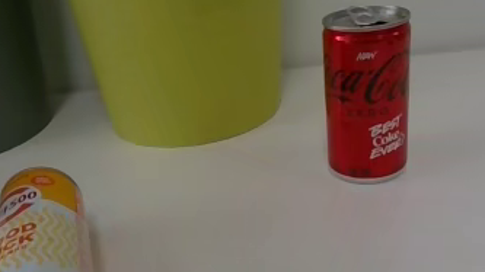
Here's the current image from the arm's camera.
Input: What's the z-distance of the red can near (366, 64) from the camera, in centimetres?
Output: approximately 33.6 cm
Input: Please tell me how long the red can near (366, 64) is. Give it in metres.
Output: approximately 0.111 m
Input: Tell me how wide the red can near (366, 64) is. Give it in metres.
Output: approximately 0.050 m
